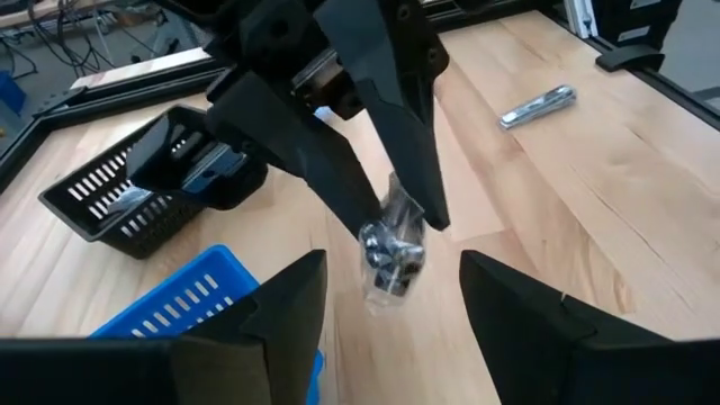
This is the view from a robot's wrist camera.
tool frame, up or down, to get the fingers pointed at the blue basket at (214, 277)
Down.

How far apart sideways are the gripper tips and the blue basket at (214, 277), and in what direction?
0.11 meters to the left.

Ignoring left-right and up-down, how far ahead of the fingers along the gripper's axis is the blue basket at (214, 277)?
0.11 meters.

